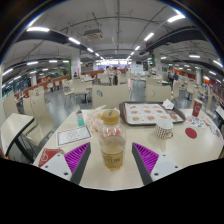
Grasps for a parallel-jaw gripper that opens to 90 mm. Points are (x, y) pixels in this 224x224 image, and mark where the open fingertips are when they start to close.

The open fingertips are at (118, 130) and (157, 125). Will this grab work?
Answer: No

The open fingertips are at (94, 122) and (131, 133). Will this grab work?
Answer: Yes

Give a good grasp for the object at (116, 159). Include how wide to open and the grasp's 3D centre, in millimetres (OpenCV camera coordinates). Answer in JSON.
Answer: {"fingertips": [[95, 130], [128, 128]], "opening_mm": 61, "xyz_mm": [-1, 33, 162]}

